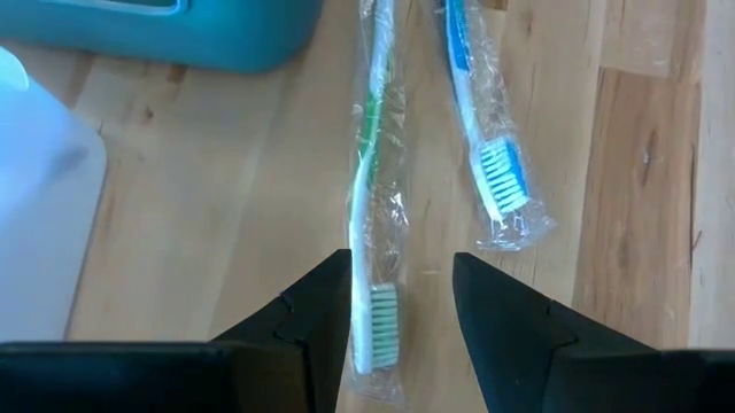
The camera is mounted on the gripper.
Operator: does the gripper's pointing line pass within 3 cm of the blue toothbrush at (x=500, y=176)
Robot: No.
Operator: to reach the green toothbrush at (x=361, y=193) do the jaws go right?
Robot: No.
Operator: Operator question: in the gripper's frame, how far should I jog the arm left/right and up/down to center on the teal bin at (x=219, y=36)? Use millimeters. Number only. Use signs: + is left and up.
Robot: [62, 68]
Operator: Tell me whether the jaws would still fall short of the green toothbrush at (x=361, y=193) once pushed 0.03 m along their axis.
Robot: Yes.
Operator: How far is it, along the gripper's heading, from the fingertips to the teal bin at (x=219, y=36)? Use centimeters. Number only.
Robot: 4.2
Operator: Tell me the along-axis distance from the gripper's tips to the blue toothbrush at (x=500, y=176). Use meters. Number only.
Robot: 0.040
